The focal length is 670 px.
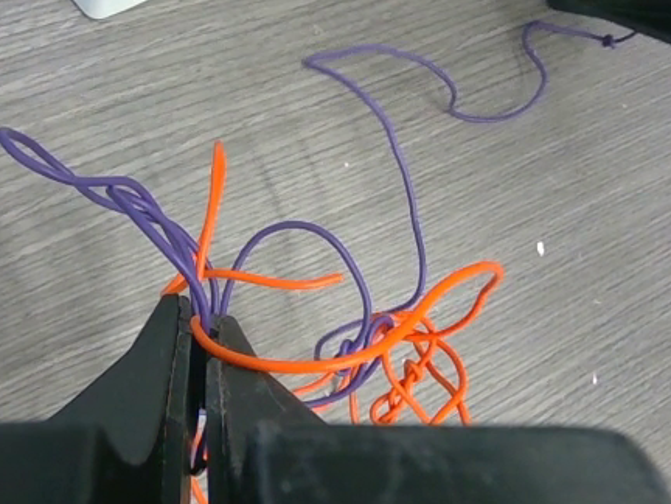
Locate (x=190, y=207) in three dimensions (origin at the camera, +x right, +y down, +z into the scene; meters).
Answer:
(-0.050, -0.015, 0.228)

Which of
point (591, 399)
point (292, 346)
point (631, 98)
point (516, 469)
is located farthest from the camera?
point (631, 98)

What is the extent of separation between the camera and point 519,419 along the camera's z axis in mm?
290

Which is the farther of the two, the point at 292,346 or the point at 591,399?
the point at 591,399

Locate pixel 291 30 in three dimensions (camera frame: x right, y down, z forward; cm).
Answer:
(-1.7, -8.2, 24.9)

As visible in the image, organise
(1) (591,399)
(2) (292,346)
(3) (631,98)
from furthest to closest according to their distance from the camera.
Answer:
(3) (631,98) > (1) (591,399) > (2) (292,346)

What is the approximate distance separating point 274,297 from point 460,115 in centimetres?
11.0

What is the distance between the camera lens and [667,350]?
0.331m

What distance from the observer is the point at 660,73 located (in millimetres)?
339

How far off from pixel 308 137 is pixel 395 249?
55 mm

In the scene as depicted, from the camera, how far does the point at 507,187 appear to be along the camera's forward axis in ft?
0.961

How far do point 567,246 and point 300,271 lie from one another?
0.413 feet

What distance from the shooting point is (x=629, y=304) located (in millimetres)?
322

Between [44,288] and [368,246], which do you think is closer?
[44,288]

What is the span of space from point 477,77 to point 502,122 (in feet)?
0.070

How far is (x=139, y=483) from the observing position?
0.061 meters

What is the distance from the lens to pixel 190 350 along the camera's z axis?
11.5cm

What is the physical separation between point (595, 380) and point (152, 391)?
0.850 ft

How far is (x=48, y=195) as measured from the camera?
0.205 metres

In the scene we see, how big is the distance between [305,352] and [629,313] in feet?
0.519

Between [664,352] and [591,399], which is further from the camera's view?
[664,352]

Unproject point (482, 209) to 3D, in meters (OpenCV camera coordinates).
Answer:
(0.058, -0.017, 0.286)

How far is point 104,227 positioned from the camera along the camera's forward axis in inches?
8.38
